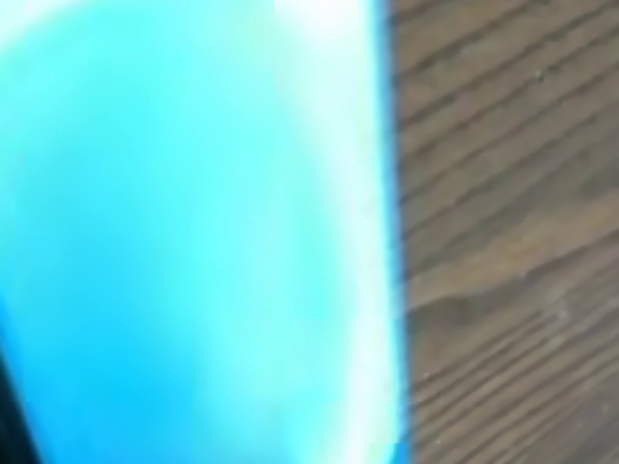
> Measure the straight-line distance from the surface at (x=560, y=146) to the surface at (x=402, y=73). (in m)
0.050 metres
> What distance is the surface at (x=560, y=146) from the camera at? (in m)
0.163 metres
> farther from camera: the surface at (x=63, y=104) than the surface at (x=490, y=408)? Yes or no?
no
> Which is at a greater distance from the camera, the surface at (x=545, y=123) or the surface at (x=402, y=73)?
the surface at (x=545, y=123)
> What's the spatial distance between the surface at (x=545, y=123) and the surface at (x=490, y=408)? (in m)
0.057 metres
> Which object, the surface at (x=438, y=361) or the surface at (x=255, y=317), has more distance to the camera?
the surface at (x=438, y=361)
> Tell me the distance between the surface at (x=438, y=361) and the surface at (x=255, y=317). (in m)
0.060 metres
